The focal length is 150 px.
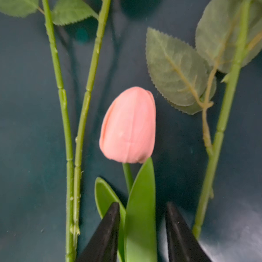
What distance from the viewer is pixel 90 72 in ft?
0.399

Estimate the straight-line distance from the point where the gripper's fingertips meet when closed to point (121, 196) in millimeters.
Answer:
27

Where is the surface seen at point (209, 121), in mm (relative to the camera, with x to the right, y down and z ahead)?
(55, -6, 99)

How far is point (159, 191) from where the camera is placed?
0.108m

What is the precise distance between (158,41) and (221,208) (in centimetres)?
11.2

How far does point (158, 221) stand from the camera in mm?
108

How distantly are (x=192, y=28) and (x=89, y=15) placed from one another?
81 millimetres

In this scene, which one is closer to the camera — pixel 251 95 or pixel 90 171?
pixel 251 95

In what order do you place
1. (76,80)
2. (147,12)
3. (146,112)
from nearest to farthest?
(146,112) → (147,12) → (76,80)

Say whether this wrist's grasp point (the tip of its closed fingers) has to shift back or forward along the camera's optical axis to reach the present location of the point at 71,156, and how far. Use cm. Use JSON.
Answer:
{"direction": "forward", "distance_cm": 3.4}

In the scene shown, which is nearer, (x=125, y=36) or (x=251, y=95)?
(x=251, y=95)

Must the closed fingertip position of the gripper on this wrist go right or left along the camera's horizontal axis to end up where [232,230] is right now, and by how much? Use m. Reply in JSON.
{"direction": "right", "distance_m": 0.061}

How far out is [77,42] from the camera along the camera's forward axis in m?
0.136

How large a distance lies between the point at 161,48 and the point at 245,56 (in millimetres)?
51

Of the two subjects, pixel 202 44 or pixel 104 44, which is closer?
pixel 202 44

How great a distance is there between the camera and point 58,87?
0.130m

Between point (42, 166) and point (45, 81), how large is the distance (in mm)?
78

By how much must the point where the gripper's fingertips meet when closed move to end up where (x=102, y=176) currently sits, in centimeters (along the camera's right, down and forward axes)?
(-2.9, -1.4, 2.9)

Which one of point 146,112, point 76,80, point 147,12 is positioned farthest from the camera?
point 76,80

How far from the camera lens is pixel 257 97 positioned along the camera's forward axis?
9.0 centimetres

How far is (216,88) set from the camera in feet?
0.319

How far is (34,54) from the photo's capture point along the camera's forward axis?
0.507 ft

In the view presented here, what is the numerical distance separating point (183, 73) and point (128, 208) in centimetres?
8.6

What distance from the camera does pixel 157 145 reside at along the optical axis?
110mm

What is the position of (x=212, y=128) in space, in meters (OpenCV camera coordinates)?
(0.056, -0.002, 0.098)

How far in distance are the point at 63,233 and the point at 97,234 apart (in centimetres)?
9.3

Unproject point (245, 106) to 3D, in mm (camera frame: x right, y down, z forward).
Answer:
(75, -15, 92)
